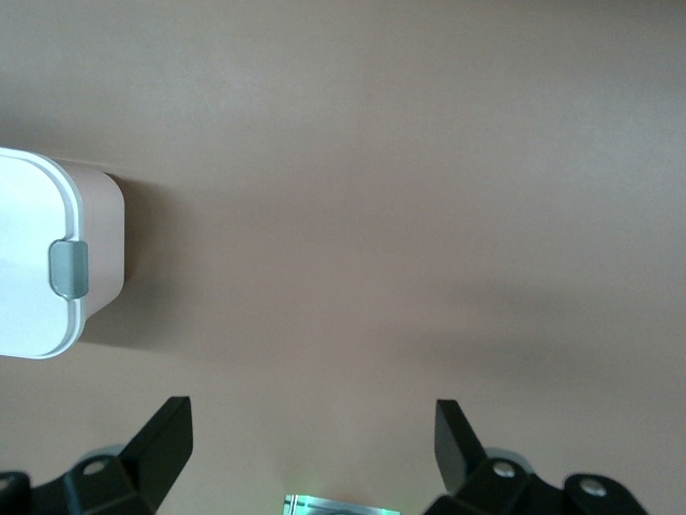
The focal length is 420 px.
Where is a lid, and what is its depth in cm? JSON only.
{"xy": [44, 252], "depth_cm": 44.6}
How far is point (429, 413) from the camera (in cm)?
63.9
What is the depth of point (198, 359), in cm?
63.9
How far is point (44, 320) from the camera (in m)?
0.464
